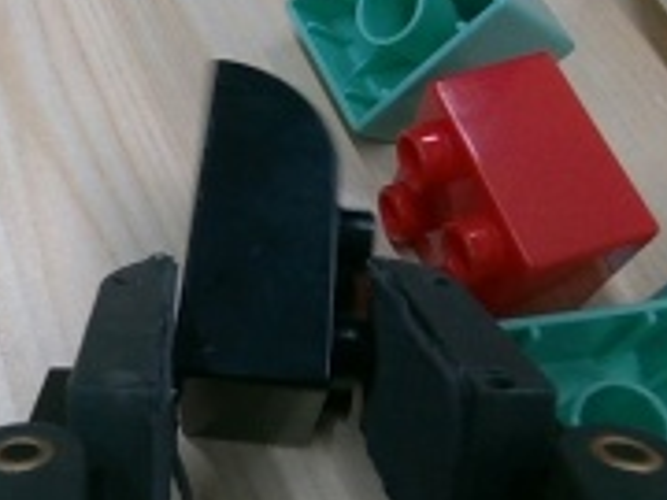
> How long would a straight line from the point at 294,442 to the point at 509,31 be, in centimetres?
Around 7.2 centimetres.
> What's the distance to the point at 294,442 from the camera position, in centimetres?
Roughly 12.0 centimetres.
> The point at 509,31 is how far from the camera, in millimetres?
It's 133 millimetres away.
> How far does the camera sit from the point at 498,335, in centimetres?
Somewhere near 8.5 centimetres.
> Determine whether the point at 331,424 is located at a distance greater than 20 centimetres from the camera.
No.
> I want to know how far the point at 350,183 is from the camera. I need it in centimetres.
The depth is 14.5 centimetres.
